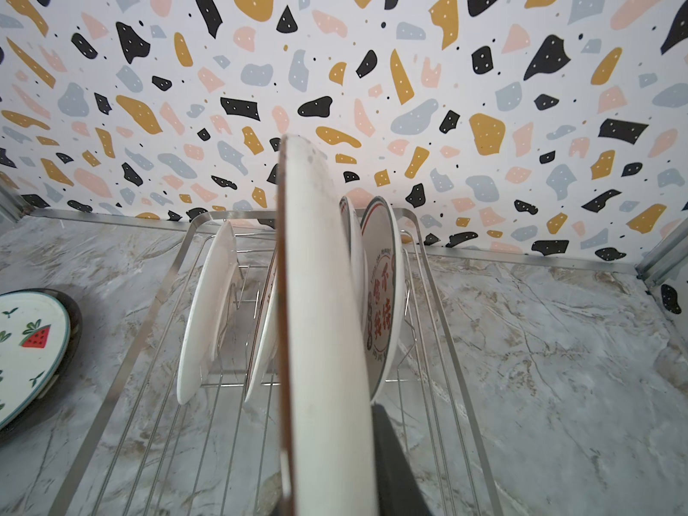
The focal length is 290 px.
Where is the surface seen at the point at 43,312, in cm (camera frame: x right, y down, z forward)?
(-41.8, 7.1, 41.1)

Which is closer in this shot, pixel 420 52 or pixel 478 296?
pixel 420 52

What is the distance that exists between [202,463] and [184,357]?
6.00 inches

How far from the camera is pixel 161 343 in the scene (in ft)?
1.295

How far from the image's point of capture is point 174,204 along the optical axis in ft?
1.840

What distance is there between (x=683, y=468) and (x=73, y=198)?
39.18 inches

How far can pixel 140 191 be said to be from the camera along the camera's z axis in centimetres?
54.6

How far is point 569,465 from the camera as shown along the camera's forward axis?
0.304 metres

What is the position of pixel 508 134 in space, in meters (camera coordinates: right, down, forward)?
(0.221, -0.155, 0.382)

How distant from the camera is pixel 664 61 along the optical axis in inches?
11.99

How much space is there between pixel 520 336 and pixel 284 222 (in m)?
0.433

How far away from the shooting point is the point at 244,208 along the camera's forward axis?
0.542 m

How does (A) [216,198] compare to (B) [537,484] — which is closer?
(B) [537,484]

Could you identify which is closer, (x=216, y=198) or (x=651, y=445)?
(x=651, y=445)

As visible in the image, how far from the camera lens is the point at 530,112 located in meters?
0.359

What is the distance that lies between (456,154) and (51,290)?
0.618m

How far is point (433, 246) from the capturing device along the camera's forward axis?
53.5cm

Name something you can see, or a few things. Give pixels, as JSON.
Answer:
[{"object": "striped plate", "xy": [323, 334]}]
